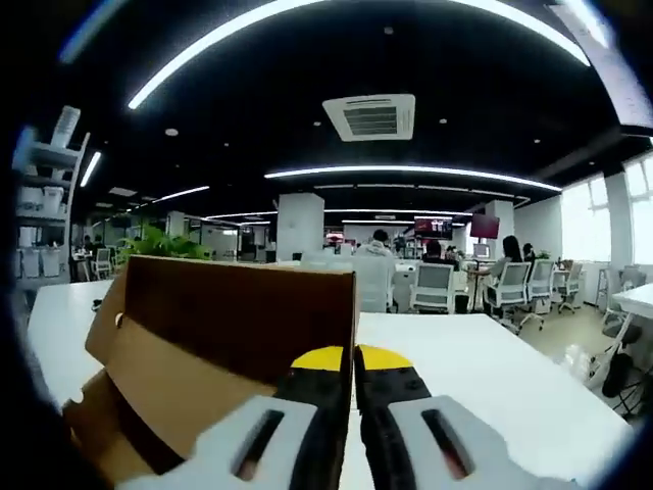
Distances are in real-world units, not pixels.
How far from point 312,161 is point 507,319? -> Close to 13.4 feet.
Distance of point 490,226 from the lens? -> Estimated at 9.1 feet.
What's the distance to point 312,161 from the camera position? -> The camera is 11.4 feet from point 312,161.
Depth to point 337,146, please. -> Maybe 9.8 feet.
closer to camera: point 507,319 or point 461,211? -> Point 507,319, I think.
Are the camera and point 353,222 more than 40 feet apart? -> no
